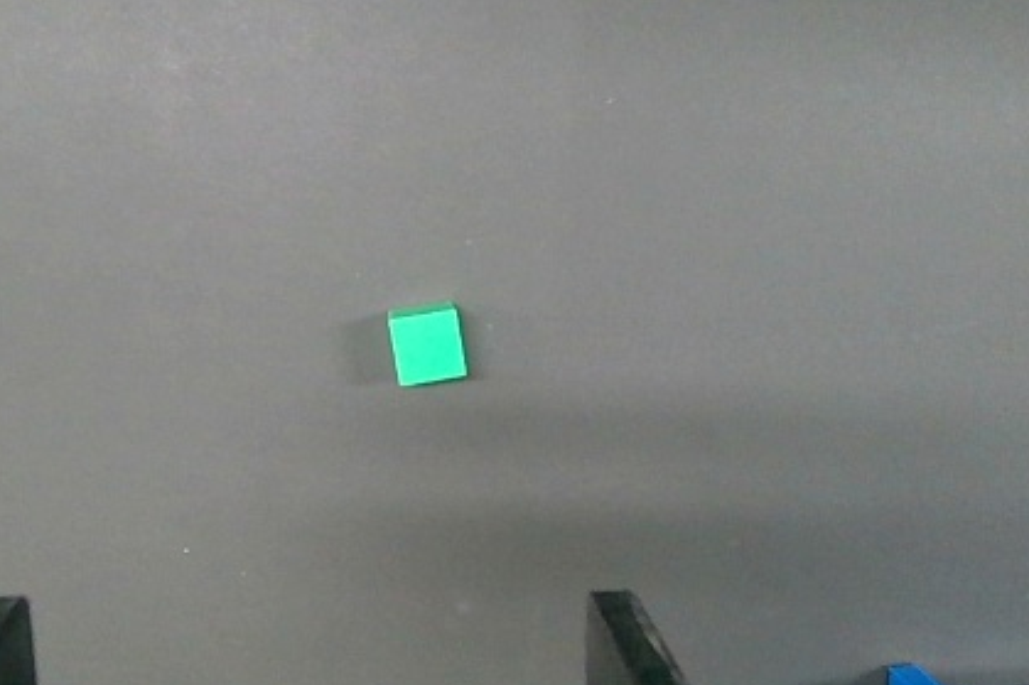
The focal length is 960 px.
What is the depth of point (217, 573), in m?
0.534
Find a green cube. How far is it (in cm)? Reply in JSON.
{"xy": [428, 342], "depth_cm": 49.6}
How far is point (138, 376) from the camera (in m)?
0.521
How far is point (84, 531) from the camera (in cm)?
53.1
